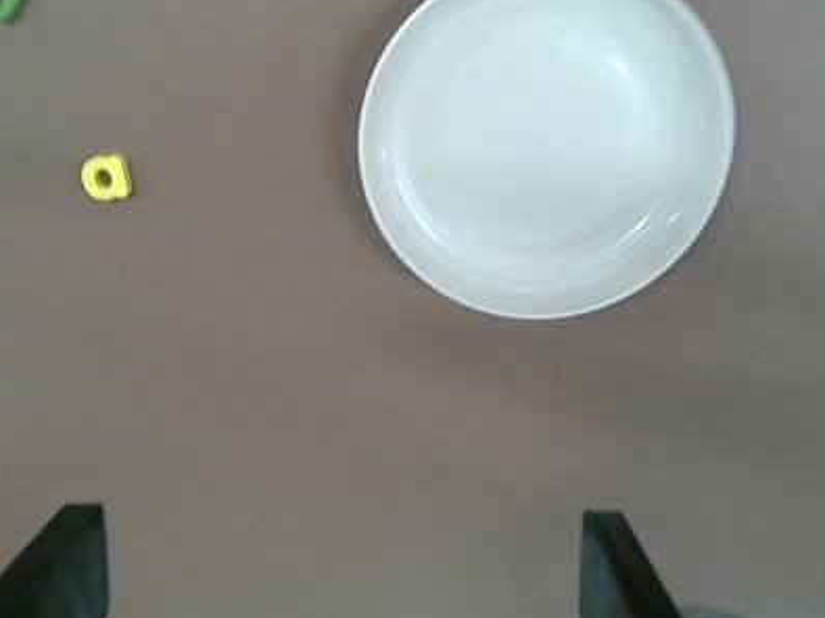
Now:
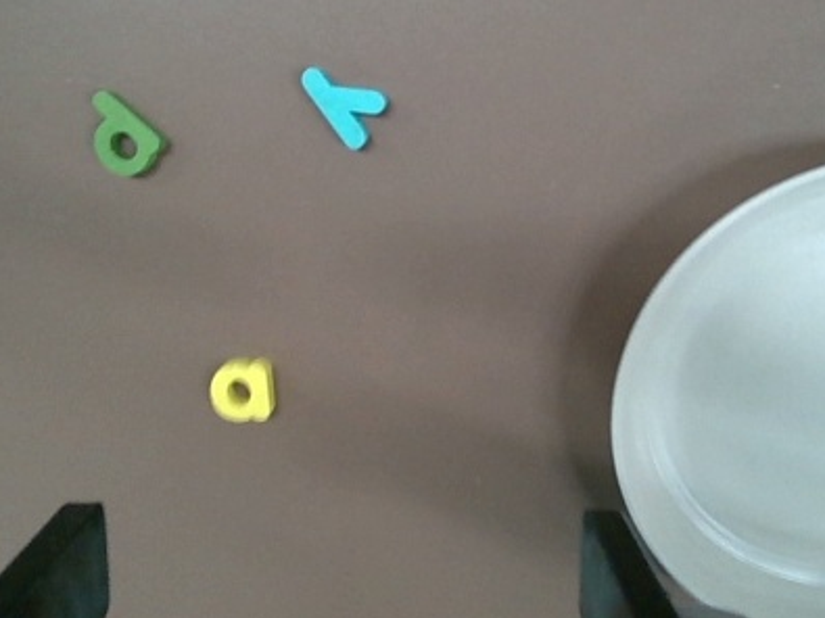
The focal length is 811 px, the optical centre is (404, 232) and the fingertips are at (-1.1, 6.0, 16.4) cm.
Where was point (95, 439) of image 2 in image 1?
[0, 227]
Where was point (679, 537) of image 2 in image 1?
[426, 252]
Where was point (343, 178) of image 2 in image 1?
[158, 11]
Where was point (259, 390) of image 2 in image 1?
[118, 175]
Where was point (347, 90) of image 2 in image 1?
out of view
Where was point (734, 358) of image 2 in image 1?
[448, 118]
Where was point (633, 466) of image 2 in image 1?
[384, 202]
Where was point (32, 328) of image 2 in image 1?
out of view
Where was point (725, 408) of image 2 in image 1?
[447, 156]
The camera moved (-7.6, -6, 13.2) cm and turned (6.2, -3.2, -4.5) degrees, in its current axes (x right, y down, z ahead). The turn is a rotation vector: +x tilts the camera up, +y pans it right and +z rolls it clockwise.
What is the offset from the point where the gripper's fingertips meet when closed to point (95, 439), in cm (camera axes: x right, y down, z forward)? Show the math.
In image 1: (0, 227)
Lens distortion: small
Without the rotation = (0, 227) rotated by (-6.2, 3.2, 4.5) degrees = (52, 285)
Parallax in y = 285 − 439 = -154 px
Pixels from centre = 285 − 232 = 53 px
Depth = (focal length × move down − pixels from centre × move ahead) ÷ parallax = (811 × (-6) − 53 × 13.2) ÷ (-154) = (-4866 − 699.6) ÷ (-154) = -5565.6 ÷ (-154) = 36.1 cm
Right of the camera = (x − centre x) × depth ÷ focal length = (95 − 404) × 36.1 ÷ 811 = -13.8 cm
Down from the camera = (y − centre y) × depth ÷ focal length = (439 − 232) × 36.1 ÷ 811 = 9.2 cm
Offset = (right, down, depth) − fingertips = (-13.8, 9.2, 36.1) − (-1.1, 6.0, 16.4) = (-12.7, 3.2, 19.7) cm
Would closing now pinch that exact spot? no
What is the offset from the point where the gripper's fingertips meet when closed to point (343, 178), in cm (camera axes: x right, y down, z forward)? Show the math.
In image 1: (158, 11)
Lens distortion: small
Without the rotation = (158, 11) rotated by (-6.2, 3.2, 4.5) degrees = (226, 89)
Parallax in x = 226 − 343 = -117 px
Pixels from centre = 226 − 404 = -178 px
Depth = (focal length × move right − pixels from centre × move ahead) ÷ parallax = (811 × (-7.6) − (-178) × 13.2) ÷ (-117) = (-6163.6 − (-2349.6)) ÷ (-117) = -3814 ÷ (-117) = 32.6 cm
Right of the camera = (x − centre x) × depth ÷ focal length = (343 − 404) × 32.6 ÷ 811 = -2.5 cm
Down from the camera = (y − centre y) × depth ÷ focal length = (178 − 232) × 32.6 ÷ 811 = -2.2 cm
Offset = (right, down, depth) − fingertips = (-2.5, -2.2, 32.6) − (-1.1, 6.0, 16.4) = (-1.4, -8.2, 16.2) cm
Would closing now pinch that exact spot? no
